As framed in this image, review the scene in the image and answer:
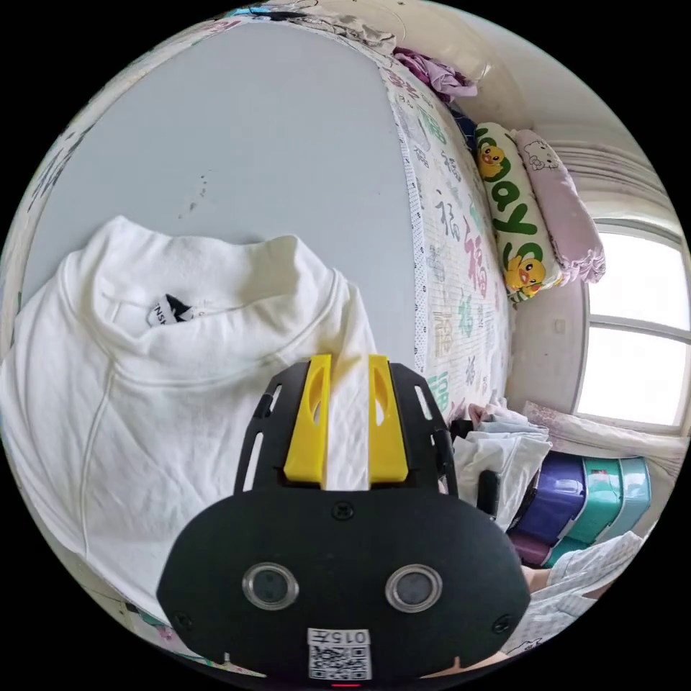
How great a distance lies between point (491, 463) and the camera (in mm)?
353

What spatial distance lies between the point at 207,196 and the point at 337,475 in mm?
309

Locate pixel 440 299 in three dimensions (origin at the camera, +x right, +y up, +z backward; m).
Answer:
(0.179, 0.100, -0.357)

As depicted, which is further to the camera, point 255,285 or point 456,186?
point 456,186

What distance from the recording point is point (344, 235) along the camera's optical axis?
0.199m

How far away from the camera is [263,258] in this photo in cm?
14.2

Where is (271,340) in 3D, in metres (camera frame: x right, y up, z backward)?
(-0.061, 0.009, -0.156)

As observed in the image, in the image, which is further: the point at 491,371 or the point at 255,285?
the point at 491,371

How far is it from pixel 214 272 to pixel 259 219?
0.061 meters

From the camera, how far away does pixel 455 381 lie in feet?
1.401

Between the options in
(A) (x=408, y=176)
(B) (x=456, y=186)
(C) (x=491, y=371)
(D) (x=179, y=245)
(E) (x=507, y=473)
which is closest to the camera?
(D) (x=179, y=245)

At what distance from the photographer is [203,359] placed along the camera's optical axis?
4.90 inches

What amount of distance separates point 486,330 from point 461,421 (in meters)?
0.354

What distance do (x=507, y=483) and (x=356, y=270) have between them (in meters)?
0.616

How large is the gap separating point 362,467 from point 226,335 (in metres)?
0.220

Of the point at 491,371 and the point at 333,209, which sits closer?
the point at 333,209

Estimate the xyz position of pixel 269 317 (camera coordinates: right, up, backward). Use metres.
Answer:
(-0.061, 0.027, -0.149)

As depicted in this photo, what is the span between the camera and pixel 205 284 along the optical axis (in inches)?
4.57

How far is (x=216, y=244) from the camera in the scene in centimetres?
11.5

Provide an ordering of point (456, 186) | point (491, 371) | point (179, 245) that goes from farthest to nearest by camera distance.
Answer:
point (491, 371), point (456, 186), point (179, 245)

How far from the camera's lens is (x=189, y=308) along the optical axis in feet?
0.366

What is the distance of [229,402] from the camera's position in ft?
0.459

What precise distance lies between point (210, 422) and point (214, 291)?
98mm
